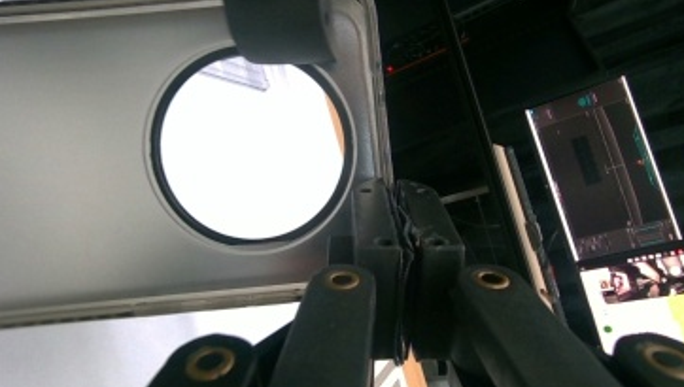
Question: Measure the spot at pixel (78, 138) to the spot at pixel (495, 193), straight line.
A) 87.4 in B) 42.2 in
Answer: B)

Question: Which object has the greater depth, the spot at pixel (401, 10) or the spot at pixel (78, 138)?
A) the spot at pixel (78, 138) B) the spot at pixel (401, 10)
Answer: B)

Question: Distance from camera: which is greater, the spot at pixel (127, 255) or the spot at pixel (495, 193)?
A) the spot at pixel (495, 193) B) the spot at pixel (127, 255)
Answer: A)

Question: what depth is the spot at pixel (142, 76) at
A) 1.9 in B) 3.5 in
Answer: B)

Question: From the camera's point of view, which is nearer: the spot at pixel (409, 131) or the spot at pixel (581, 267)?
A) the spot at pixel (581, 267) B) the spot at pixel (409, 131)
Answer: A)

